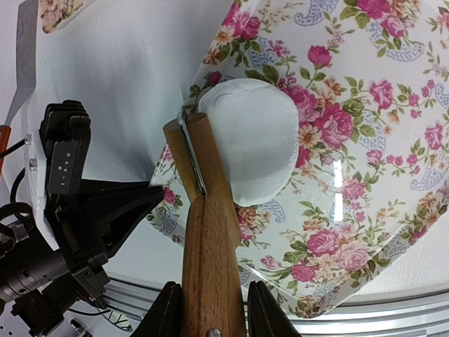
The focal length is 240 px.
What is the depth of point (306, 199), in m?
0.181
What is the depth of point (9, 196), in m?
0.409
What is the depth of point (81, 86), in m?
0.223
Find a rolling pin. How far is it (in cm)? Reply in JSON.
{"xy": [212, 301], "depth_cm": 8.0}
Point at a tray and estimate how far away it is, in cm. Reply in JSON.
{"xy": [362, 70], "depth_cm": 13.5}
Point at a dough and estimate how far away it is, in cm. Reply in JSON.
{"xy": [255, 119], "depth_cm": 15.8}
